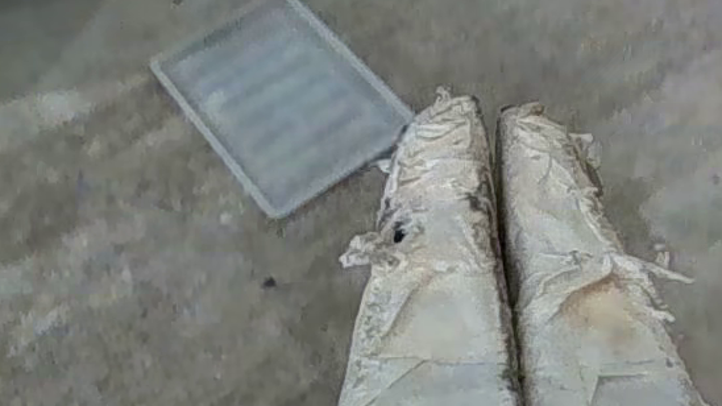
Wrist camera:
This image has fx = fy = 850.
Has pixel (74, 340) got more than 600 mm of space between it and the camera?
yep

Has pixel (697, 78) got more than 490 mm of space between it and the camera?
yep

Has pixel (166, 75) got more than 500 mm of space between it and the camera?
yep

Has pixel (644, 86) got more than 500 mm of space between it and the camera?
yep

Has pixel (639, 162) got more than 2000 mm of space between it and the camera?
nope

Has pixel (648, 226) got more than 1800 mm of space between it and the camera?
nope

